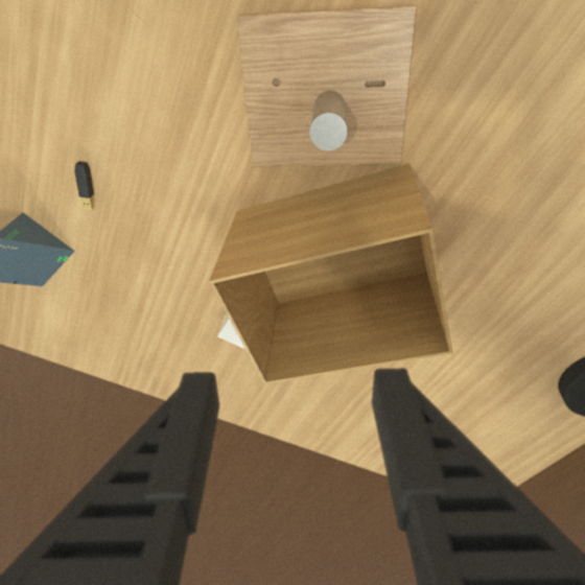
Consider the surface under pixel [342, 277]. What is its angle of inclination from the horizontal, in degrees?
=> ~0°.
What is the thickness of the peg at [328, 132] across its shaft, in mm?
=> ~23 mm.
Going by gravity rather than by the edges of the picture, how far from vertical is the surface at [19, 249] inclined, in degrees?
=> ~50°.
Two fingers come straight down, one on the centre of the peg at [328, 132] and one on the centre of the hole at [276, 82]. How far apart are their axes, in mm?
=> ~42 mm.
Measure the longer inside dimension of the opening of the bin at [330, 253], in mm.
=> ~147 mm.
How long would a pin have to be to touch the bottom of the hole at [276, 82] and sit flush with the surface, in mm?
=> ~4 mm.
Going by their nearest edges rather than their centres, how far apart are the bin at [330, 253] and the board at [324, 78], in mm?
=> ~5 mm.
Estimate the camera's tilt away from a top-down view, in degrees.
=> ~37°.
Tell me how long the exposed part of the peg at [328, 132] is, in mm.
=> ~58 mm.
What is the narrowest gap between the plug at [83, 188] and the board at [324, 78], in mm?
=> ~142 mm.
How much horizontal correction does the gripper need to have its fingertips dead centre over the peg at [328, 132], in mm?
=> ~17 mm.
